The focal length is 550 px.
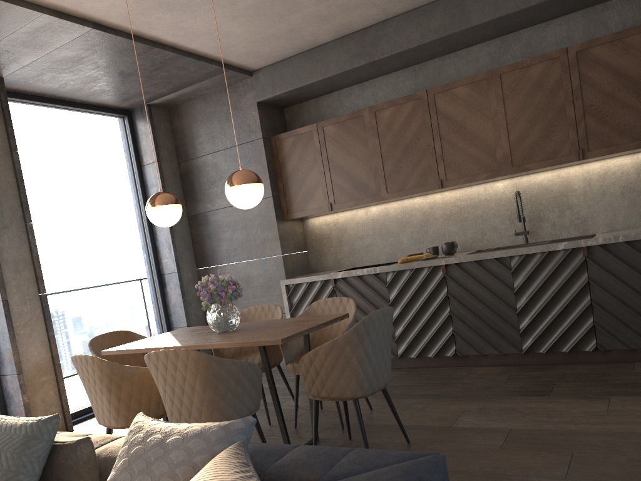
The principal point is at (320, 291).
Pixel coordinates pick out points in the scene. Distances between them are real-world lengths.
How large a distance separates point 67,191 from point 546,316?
4.45 meters

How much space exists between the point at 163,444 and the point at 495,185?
13.5ft

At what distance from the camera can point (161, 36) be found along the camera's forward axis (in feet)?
14.3

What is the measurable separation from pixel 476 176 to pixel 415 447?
2548 millimetres

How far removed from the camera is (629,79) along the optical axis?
405 centimetres

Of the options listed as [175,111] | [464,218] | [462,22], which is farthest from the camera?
[175,111]

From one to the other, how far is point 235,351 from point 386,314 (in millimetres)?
1760

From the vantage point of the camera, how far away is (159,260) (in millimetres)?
6096

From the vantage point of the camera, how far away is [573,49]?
4.20 metres

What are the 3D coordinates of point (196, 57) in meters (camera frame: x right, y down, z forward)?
(-1.08, -2.05, 4.85)

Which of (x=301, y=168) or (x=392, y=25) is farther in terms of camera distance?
(x=301, y=168)

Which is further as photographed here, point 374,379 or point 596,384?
point 596,384

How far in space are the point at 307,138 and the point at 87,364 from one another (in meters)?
3.31

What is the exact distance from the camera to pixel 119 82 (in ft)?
16.7

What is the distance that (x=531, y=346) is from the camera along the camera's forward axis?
4449 mm

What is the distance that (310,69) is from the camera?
5.19 m

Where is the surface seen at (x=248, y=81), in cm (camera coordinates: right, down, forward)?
(-73, -211, 556)

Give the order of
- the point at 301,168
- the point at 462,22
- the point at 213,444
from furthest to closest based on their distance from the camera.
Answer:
the point at 301,168 → the point at 462,22 → the point at 213,444

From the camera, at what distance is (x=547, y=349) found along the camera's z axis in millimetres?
4381

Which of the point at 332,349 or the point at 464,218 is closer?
the point at 332,349

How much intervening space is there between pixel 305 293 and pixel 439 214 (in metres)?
1.50

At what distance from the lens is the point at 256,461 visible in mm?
1693

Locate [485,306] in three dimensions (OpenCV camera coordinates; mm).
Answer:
(1367, 127, 4580)
